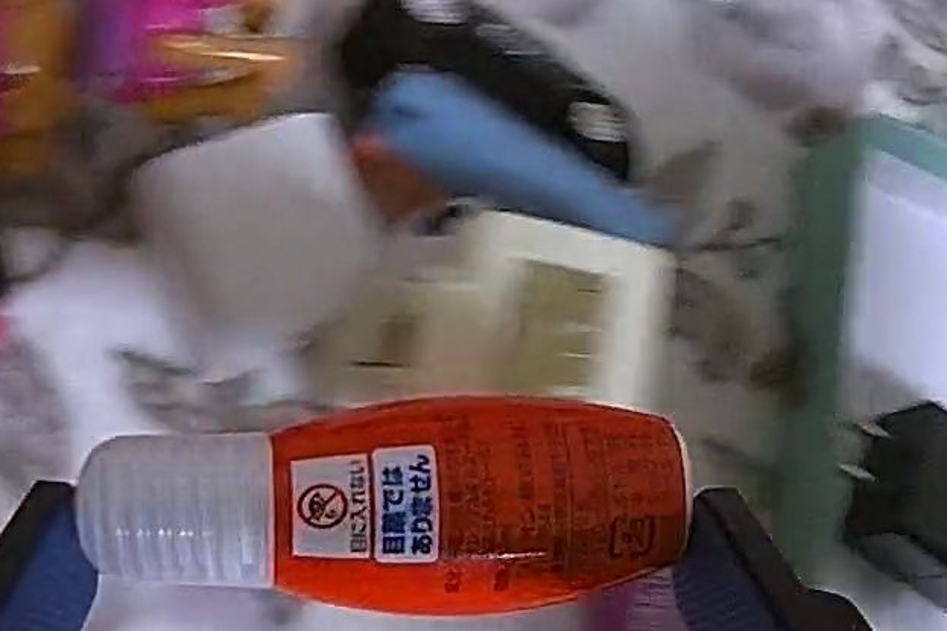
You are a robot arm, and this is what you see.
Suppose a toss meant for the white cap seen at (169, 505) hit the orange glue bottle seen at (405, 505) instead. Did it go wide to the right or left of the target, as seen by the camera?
Right

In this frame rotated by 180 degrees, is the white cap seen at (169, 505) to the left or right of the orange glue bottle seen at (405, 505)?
Right

